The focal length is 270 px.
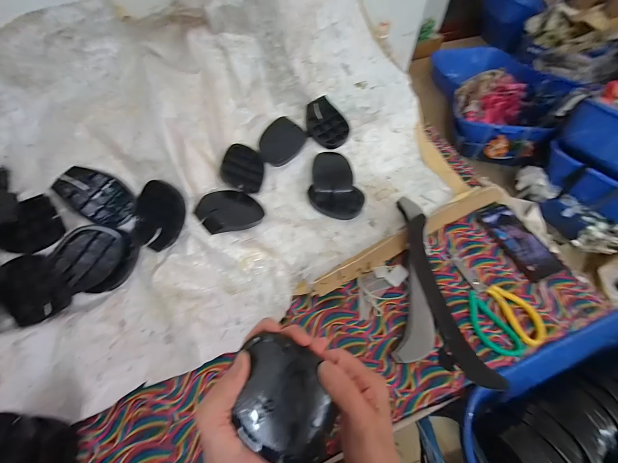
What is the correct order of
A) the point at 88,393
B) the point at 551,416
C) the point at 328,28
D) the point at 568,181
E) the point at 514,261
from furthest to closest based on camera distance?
the point at 568,181, the point at 328,28, the point at 514,261, the point at 551,416, the point at 88,393

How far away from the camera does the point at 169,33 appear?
545 millimetres

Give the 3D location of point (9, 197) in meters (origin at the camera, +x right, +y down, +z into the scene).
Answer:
(-0.543, -0.061, 0.498)

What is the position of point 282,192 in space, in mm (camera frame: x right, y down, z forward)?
(-57, -82, 583)

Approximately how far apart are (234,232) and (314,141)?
0.279m

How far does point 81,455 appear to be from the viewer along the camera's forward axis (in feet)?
1.173

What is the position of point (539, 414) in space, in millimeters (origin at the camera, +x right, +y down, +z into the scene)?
(355, 282, 423)

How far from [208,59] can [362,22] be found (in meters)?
0.378

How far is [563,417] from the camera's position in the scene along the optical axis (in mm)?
421

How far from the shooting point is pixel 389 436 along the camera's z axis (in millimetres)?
244

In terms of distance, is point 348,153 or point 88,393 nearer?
point 88,393

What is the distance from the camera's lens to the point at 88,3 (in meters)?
0.512

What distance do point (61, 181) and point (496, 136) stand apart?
1837 mm

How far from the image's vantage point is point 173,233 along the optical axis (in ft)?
1.668

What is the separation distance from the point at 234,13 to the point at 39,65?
1.346 ft

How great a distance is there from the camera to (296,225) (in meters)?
0.545

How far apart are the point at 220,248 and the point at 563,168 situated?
1.549 metres

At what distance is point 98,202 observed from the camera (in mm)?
505

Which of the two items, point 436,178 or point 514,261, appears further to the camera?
point 436,178

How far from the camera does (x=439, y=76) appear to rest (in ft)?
7.871

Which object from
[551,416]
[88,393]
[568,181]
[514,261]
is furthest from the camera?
[568,181]

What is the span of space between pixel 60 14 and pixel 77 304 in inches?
20.41
